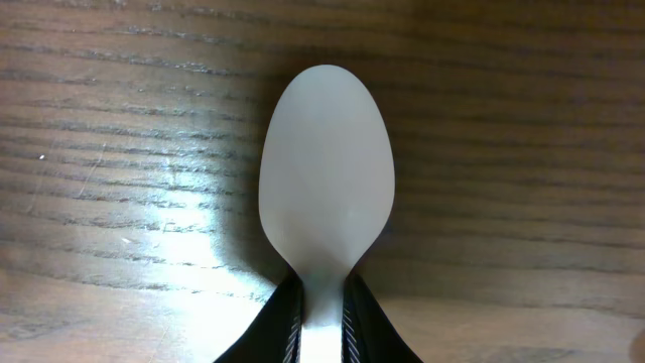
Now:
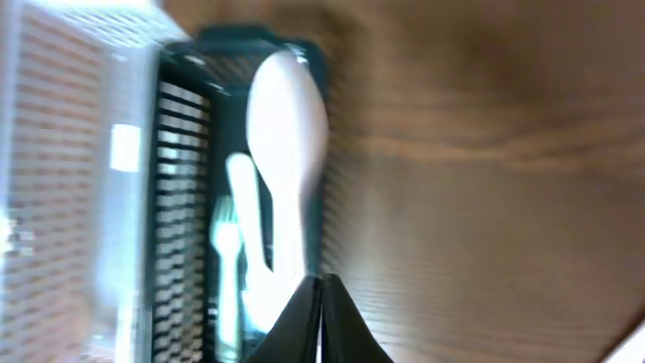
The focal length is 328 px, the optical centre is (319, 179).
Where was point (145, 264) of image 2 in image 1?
out of view
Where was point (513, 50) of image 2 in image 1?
out of view
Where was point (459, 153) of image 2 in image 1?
out of view
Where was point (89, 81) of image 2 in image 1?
out of view
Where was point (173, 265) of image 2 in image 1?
out of view
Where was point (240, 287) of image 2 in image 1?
out of view
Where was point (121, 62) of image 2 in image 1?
out of view
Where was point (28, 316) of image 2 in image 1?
out of view
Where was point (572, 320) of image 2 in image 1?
out of view
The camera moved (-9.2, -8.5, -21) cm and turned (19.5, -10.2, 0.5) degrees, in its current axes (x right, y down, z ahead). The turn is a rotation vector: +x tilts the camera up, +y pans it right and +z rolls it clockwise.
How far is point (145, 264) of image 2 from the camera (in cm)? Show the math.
Match in image 1: out of view, so can't triangulate
Depth by eye ≈ 23.6 cm
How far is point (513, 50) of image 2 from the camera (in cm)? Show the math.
Match in image 1: out of view, so can't triangulate
Depth by eye ≈ 27.7 cm
